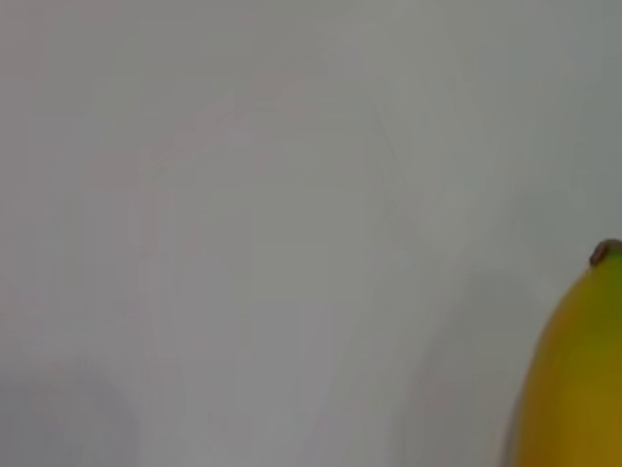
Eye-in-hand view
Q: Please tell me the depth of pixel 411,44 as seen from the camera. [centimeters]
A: 27.5 cm, roughly.
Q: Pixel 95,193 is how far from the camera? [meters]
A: Somewhere near 0.253 m.
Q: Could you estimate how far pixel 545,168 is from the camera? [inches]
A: Maybe 10.3 in.
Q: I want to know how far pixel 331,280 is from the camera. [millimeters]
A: Approximately 246 mm.
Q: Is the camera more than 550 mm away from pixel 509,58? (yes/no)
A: No.
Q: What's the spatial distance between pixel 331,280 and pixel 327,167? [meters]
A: Roughly 0.030 m.
